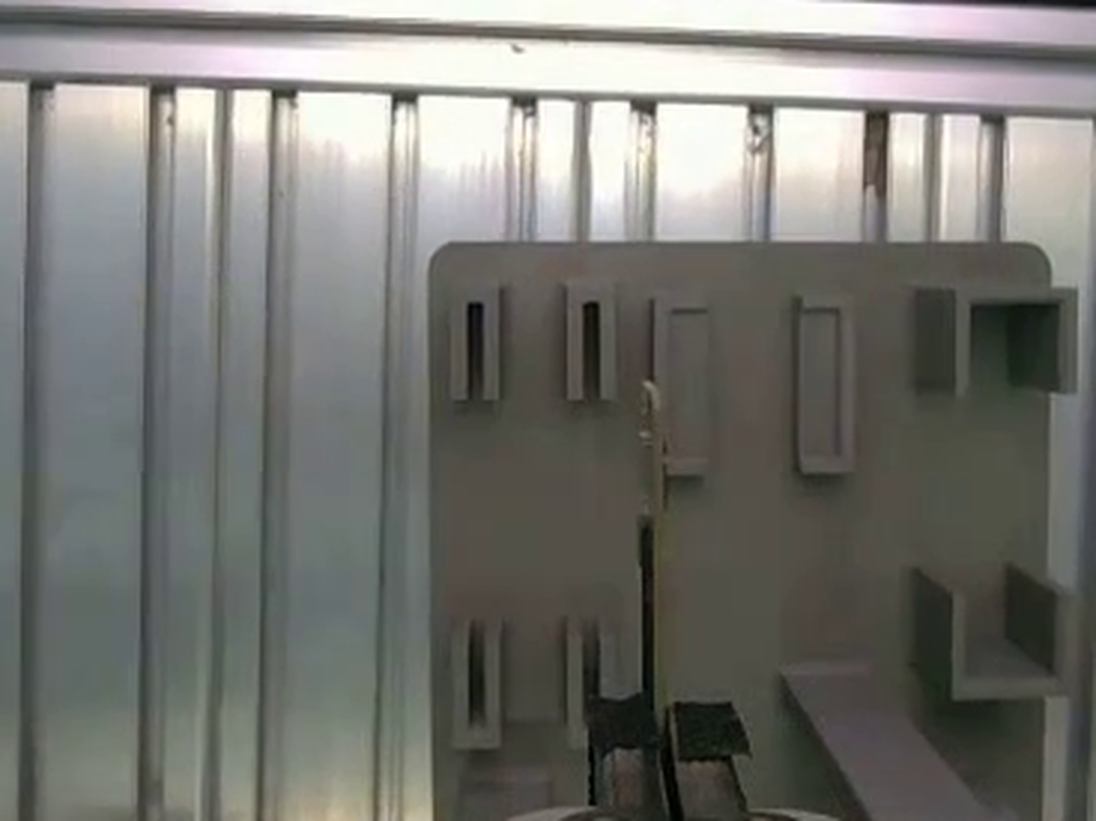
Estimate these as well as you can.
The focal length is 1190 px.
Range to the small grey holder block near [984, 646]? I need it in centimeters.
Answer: That's 39.0 cm.
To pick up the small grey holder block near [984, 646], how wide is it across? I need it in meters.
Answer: Maybe 0.049 m.
